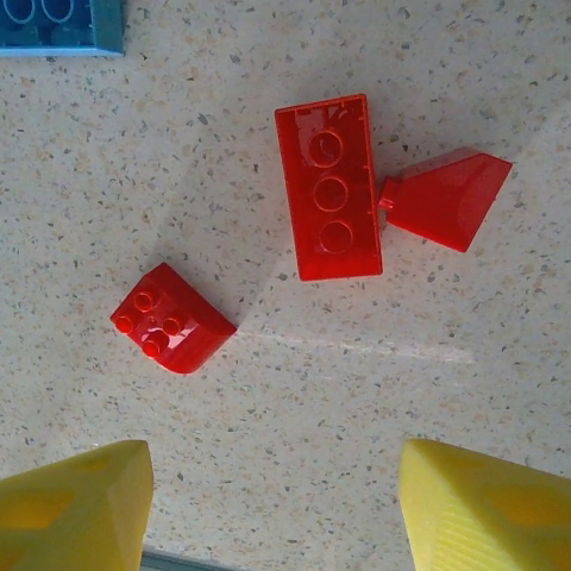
> If the photo is flipped horizontally, on which side of the long brick located at (x=328, y=187) would the small brick located at (x=171, y=318) appear: right or left?
Right
> If you cropped rows off the bottom of the photo one at a time, which of the long brick located at (x=328, y=187) or the small brick located at (x=171, y=318) would disappear first?
The small brick
> Pulling a string tight with the small brick located at (x=171, y=318) as the anchor and the long brick located at (x=328, y=187) as the far end, which way does it stretch in the image, left or right?
Right
